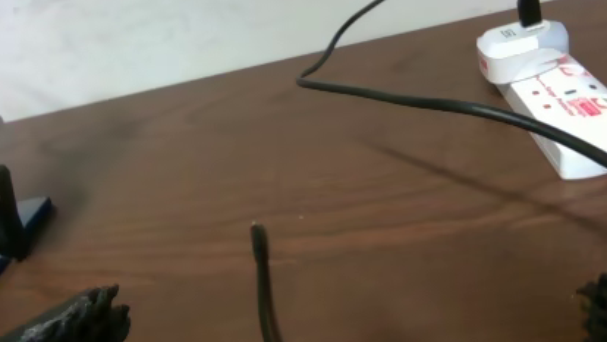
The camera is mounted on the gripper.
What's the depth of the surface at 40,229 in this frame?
Looks like 0.454 m.
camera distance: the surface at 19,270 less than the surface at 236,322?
no
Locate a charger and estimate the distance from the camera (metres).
266,308, 0.301 m
